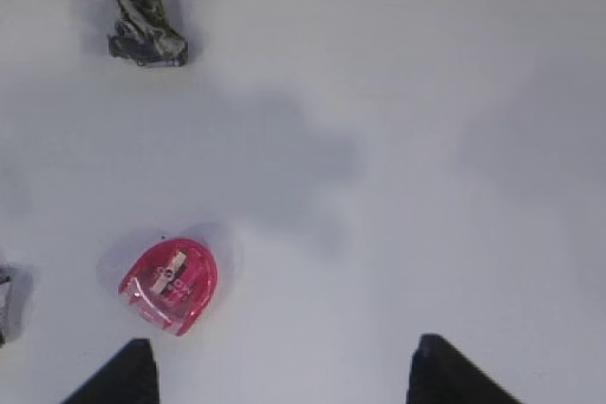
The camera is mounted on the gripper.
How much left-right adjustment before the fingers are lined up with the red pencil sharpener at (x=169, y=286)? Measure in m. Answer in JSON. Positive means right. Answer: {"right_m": -0.047}
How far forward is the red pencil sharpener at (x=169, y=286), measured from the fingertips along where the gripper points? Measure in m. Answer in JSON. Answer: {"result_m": 0.124}
